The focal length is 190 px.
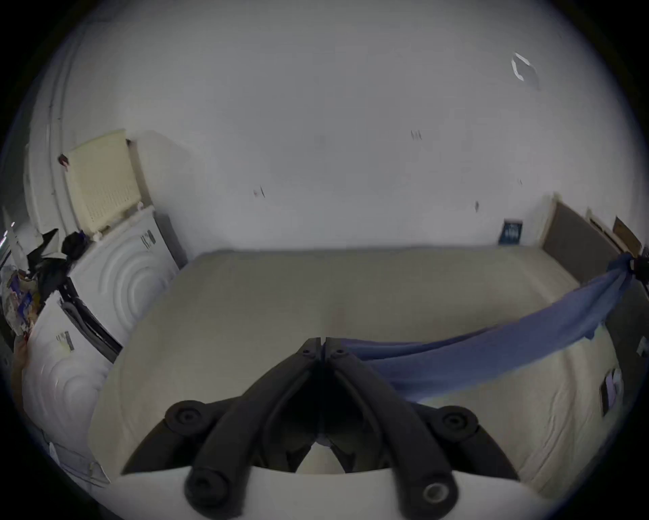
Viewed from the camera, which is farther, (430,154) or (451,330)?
(430,154)

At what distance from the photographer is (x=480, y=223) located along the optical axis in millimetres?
704

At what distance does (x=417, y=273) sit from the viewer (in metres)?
0.632

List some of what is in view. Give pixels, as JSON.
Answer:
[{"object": "cloth", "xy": [475, 356]}]

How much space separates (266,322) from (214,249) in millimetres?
668

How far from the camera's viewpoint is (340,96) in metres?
0.511

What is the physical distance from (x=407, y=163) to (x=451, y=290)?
0.487m

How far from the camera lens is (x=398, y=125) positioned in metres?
0.546

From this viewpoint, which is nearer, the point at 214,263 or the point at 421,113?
the point at 421,113

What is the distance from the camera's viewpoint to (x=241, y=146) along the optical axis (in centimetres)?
64.1

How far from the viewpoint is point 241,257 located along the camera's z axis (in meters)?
0.834

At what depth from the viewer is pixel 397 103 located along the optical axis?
497 mm

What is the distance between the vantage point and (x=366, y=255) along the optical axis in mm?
755

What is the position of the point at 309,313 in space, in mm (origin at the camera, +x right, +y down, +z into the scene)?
(-45, 152, 537)

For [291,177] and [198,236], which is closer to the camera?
[291,177]

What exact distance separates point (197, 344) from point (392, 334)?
553mm

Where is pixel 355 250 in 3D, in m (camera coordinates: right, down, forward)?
(0.128, -0.044, 0.802)

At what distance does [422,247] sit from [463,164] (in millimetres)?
409
